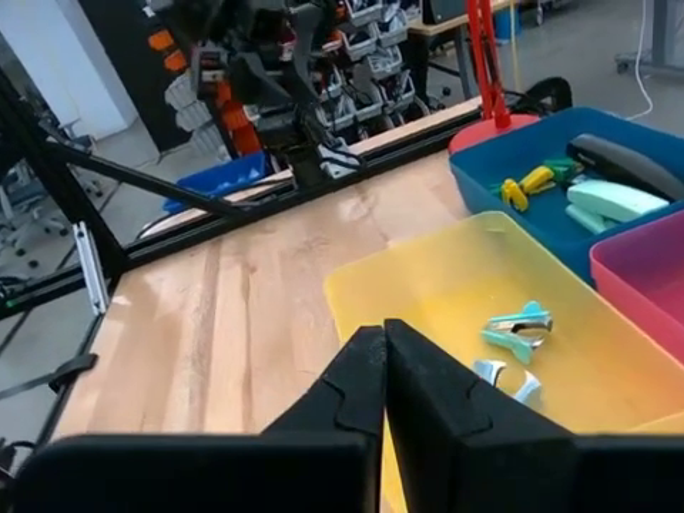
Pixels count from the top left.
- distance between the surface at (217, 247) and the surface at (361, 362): 27.5 in
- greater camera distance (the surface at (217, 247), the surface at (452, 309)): The surface at (217, 247)
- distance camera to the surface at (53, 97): 175.3 in
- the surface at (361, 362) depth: 3.1 in
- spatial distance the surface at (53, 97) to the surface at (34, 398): 140.9 in
